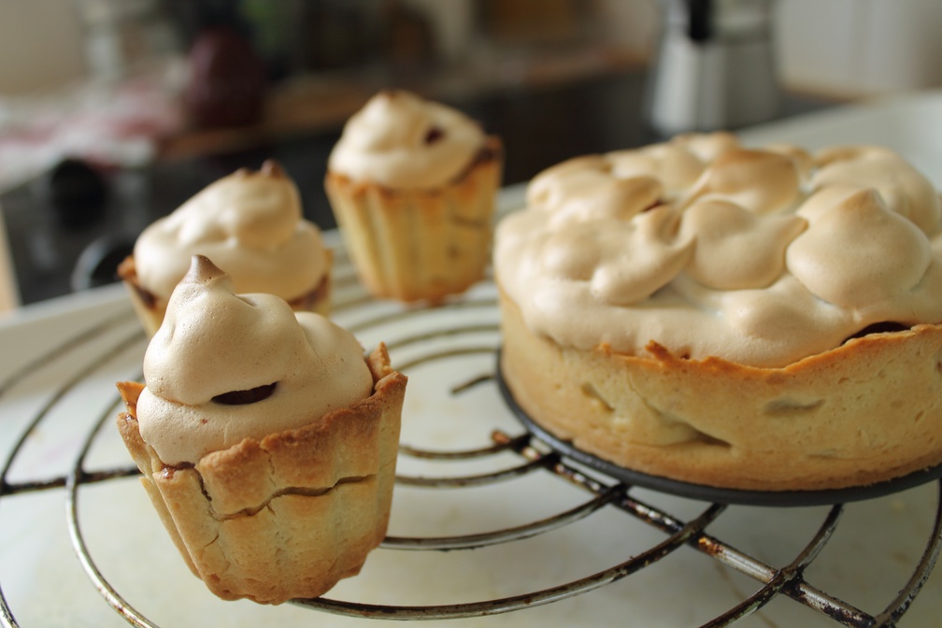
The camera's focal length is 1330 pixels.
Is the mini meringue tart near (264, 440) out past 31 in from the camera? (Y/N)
N
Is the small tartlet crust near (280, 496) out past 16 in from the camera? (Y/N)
N
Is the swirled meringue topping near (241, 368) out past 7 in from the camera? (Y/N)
Y
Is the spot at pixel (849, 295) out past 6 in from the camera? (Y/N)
Y
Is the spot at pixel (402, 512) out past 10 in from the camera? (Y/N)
Y
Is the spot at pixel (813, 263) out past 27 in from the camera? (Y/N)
N
